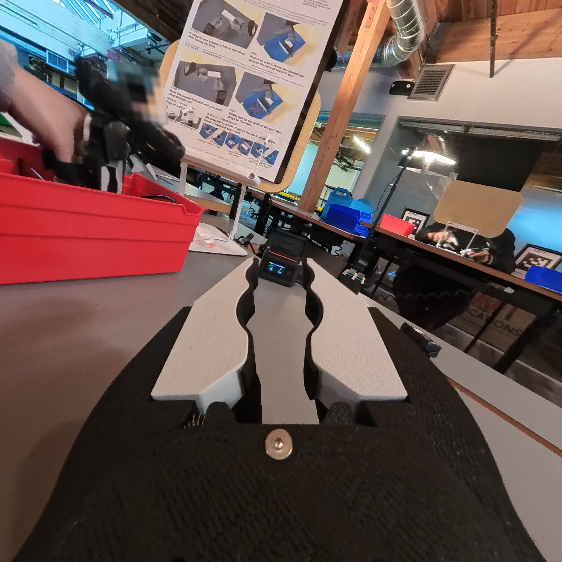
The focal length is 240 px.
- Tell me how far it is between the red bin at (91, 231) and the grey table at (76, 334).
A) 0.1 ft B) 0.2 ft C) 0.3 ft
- C
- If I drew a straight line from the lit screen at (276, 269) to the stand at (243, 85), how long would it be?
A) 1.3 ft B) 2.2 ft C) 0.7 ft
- A
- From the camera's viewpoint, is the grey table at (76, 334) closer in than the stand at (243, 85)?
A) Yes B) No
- A
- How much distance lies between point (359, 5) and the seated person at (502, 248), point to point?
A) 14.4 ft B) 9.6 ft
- B
